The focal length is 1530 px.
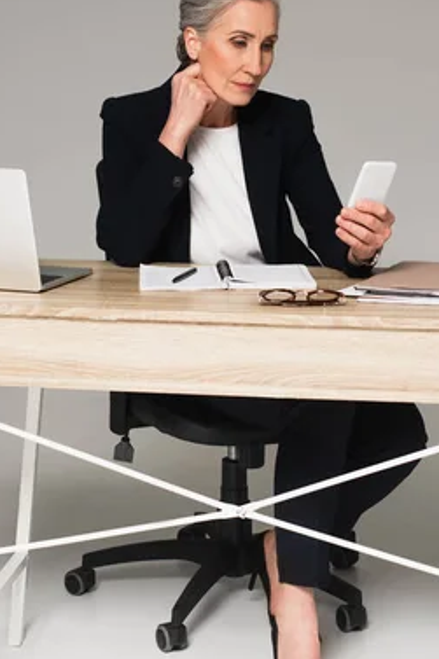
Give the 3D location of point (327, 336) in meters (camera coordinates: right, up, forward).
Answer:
(0.18, -0.01, 2.48)

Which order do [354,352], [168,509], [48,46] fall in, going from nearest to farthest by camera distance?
[354,352] → [168,509] → [48,46]

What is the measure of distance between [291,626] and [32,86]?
3457 millimetres

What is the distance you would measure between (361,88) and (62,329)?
11.2ft

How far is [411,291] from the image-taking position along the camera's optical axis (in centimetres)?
264

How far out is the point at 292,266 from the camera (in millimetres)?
3020

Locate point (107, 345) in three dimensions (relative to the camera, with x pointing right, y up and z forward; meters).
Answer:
(-0.19, -0.03, 2.54)

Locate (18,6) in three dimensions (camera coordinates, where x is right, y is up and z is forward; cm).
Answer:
(-77, 124, 587)

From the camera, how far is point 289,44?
5756 millimetres

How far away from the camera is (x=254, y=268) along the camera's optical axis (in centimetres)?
297

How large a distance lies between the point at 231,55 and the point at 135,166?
0.32 meters

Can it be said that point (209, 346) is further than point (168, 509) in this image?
No

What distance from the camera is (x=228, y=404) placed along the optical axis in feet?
10.1

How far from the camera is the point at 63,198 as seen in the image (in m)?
5.82

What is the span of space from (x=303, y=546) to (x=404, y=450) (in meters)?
0.34

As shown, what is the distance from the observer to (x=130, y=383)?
8.35 ft

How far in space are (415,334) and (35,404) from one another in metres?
0.99

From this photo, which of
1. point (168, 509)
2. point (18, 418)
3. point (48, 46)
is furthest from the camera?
point (48, 46)

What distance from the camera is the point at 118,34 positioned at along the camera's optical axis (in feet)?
19.1

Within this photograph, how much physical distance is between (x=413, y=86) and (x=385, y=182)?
2986 millimetres

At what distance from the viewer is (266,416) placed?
304 centimetres

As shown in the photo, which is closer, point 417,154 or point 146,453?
point 146,453
